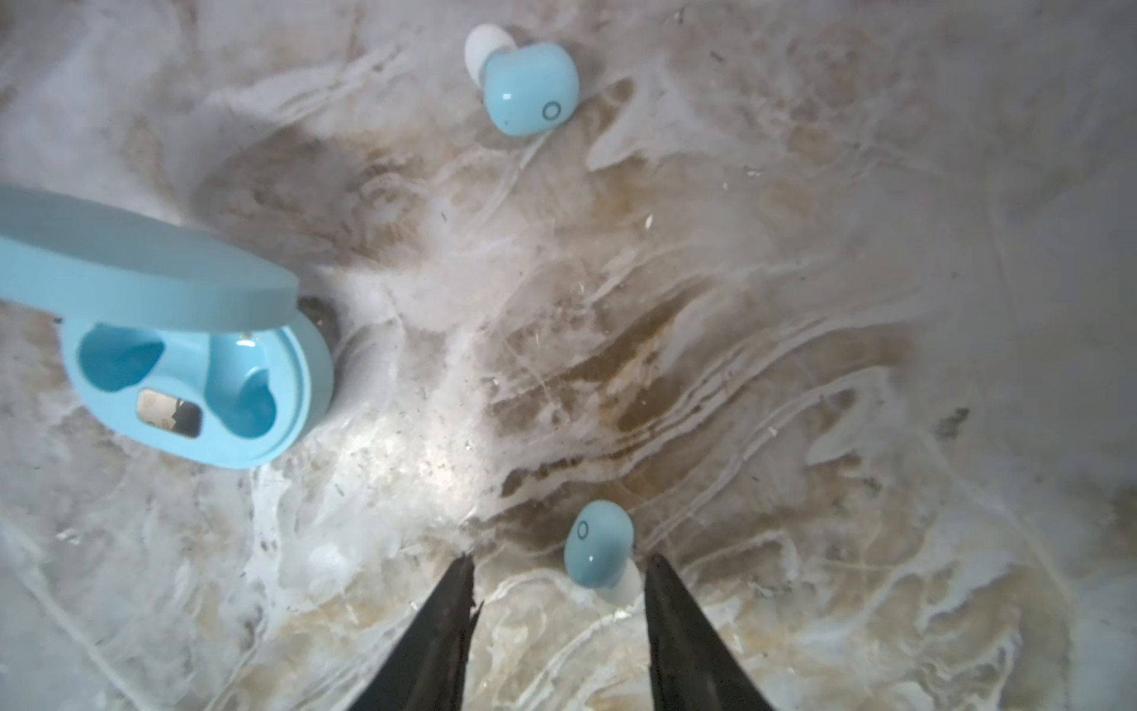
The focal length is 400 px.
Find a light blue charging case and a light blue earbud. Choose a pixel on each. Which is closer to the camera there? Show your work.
Light blue charging case: at (183, 322), depth ≈ 6.3 cm
Light blue earbud: at (530, 80), depth ≈ 8.6 cm
Comparison: 6.3 < 8.6
Answer: light blue charging case
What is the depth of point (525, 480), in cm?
11.2
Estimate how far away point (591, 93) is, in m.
0.098
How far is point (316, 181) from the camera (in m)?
0.103
